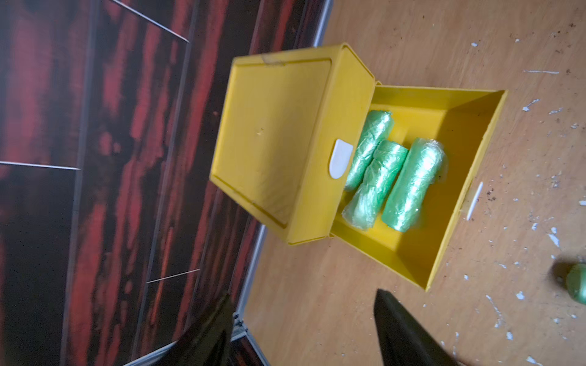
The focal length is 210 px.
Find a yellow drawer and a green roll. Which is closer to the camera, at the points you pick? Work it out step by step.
Yellow drawer: at (302, 97), depth ≈ 20.4 cm
Green roll: at (361, 211), depth ≈ 26.1 cm
Depths: 20.4 < 26.1
Answer: yellow drawer
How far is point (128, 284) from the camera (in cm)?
40.4
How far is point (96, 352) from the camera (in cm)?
40.9
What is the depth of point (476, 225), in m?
0.280
